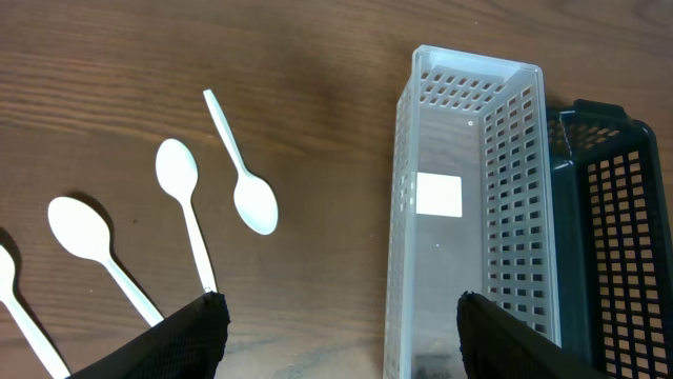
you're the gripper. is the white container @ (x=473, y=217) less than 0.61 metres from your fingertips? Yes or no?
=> Yes
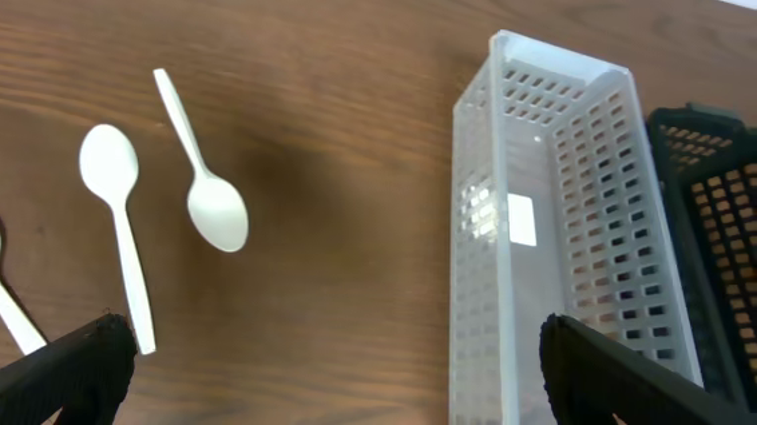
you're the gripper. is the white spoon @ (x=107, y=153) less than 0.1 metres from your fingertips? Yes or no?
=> No
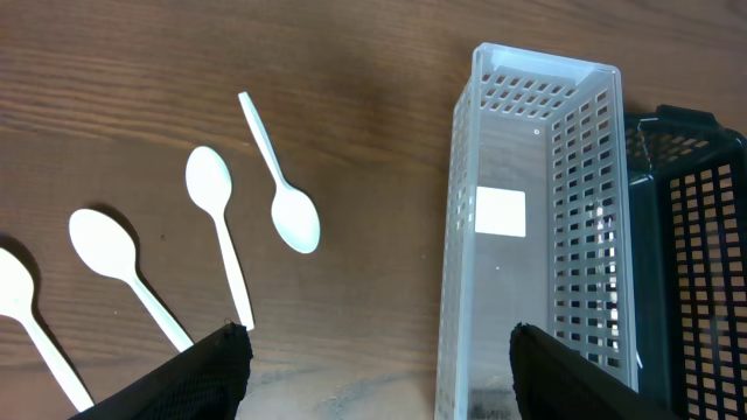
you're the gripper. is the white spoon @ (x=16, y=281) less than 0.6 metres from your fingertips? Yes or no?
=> Yes
